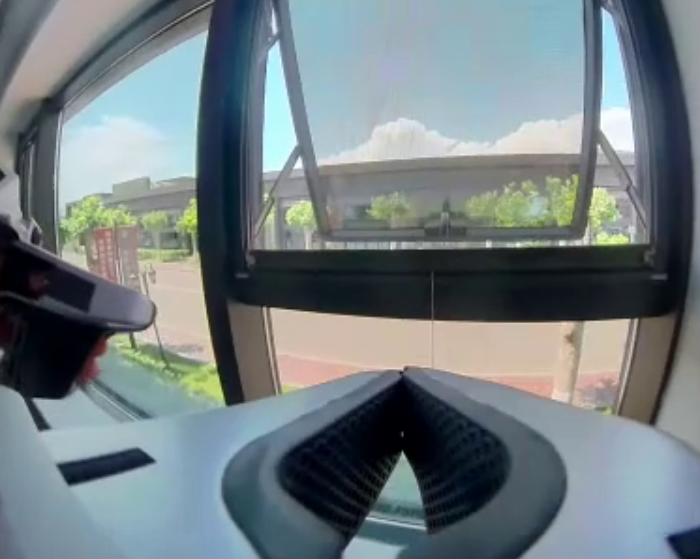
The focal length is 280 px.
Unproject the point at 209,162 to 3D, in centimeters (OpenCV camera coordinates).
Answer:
(-31.2, -24.0, 56.6)

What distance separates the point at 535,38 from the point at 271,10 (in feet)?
2.09

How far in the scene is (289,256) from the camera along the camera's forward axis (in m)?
0.58

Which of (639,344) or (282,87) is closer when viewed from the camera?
(639,344)

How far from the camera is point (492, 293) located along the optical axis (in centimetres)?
43.5

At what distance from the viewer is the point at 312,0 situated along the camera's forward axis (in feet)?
1.64

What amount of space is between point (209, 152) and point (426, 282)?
0.53 metres

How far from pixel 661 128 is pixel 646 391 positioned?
1.628 feet

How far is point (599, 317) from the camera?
0.37 meters

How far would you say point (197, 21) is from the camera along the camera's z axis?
2.123 feet

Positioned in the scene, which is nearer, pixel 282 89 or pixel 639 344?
pixel 639 344

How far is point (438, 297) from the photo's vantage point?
0.47 meters

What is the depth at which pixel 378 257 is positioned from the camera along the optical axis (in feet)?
1.67

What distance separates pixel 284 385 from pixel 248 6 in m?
0.97

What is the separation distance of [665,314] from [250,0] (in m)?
1.09

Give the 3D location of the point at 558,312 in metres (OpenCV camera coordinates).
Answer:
(0.342, 0.068, 0.399)

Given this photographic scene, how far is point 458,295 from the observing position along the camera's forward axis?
458 millimetres

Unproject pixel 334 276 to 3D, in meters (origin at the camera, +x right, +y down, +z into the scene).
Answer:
(-0.028, -0.005, 0.539)

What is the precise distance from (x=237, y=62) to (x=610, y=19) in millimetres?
833

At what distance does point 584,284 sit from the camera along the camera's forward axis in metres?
0.37
